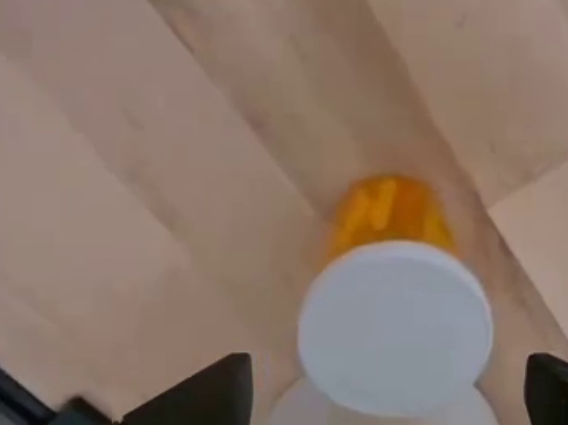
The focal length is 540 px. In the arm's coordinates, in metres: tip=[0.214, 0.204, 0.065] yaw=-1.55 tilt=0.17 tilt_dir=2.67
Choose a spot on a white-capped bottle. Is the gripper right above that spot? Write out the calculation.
White-capped bottle: at (395, 325)
Spot straight below the gripper: (397, 351)
Error right in the picture ≈ -0.001 m
Error up in the picture ≈ 0.007 m
Picture right, in the arm's axes = (cos(yaw), sin(yaw)) = (cos(-1.55), sin(-1.55)) = (0.021, -1.000)
Picture up, in the arm's axes = (-sin(yaw), cos(yaw)) = (1.000, 0.021)
Move = error right * picture right + error up * picture up = -0.001 * (0.021, -1.000) + 0.007 * (1.000, 0.021) = (0.007, 0.001) m
New position = tip + move = (0.214, 0.204) + (0.007, 0.001) = (0.221, 0.205) m
Distance to move = sqrt(0.007^2 + 0.001^2) = 0.007 m
Lined up (within 0.02 m)? 0.007 < 0.02, so yes
